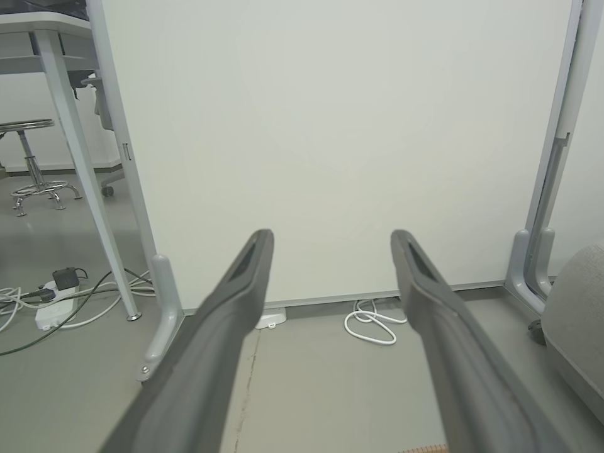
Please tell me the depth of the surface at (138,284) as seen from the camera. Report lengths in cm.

115.6 cm

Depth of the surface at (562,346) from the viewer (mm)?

547 mm

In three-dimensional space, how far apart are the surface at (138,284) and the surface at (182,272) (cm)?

43.3 cm

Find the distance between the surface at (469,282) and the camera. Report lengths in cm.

85.6 cm

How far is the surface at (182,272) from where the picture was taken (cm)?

82.9 cm

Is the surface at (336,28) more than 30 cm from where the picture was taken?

yes

